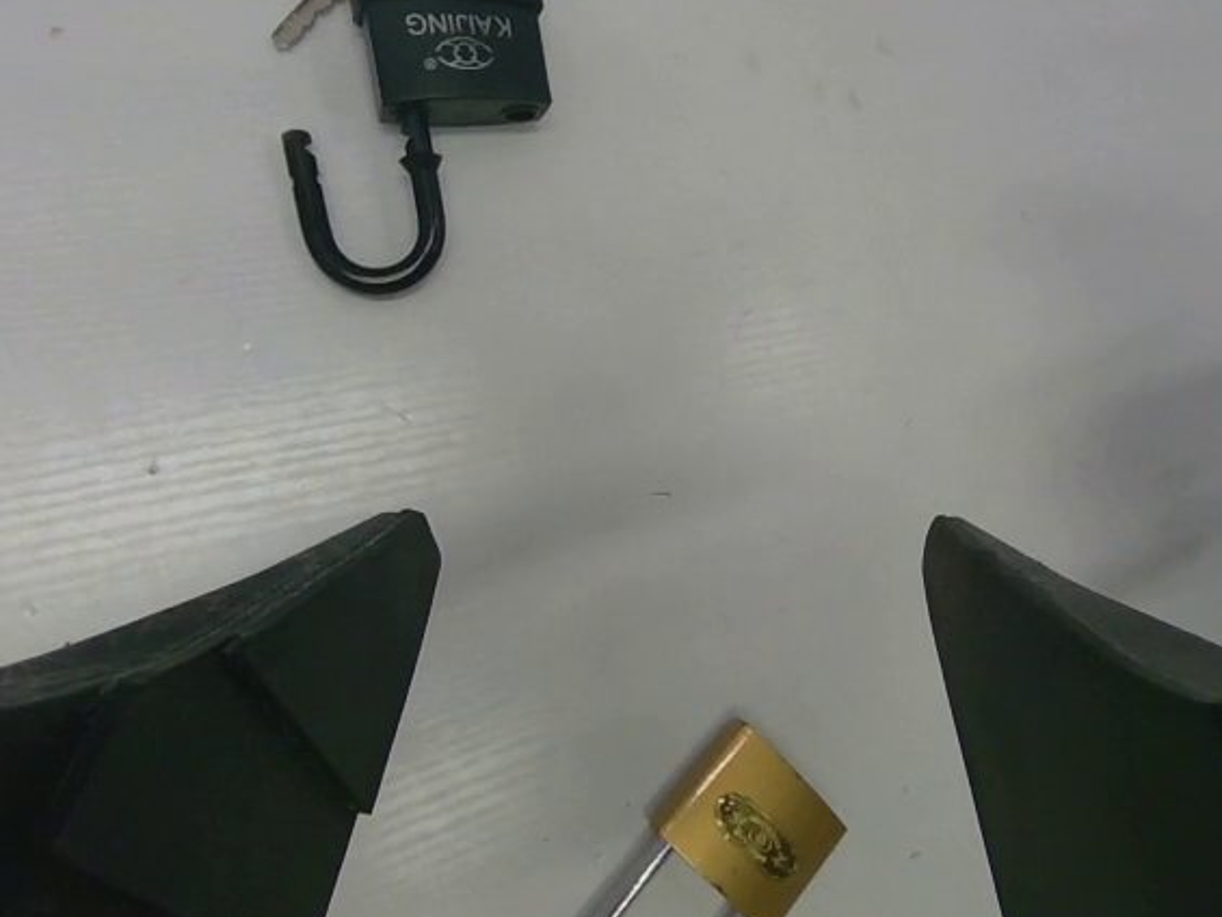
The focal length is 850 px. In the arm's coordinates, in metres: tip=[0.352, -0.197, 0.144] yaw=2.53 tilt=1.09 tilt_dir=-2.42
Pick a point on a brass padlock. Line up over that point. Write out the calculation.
Brass padlock: pixel (742, 816)
Spot straight below the gripper: (521, 539)
Gap right in the image ≈ 0.073 m
Gap up in the image ≈ -0.088 m
Image right, in the arm's axes = (cos(yaw), sin(yaw)) = (cos(2.53), sin(2.53)) = (-0.819, 0.574)
Image up, in the arm's axes = (-sin(yaw), cos(yaw)) = (-0.574, -0.819)
Move = gap right × image right + gap up × image up = 0.073 × (-0.819, 0.574) + (-0.088) × (-0.574, -0.819) = (-0.009, 0.114) m
Goal = tip + move = (0.352, -0.197) + (-0.009, 0.114) = (0.343, -0.083) m
Distance to move = √((-0.009)² + 0.114²) = 0.114 m
Lined up before moving (within 0.02 m)? 0.114 ≥ 0.02, so no
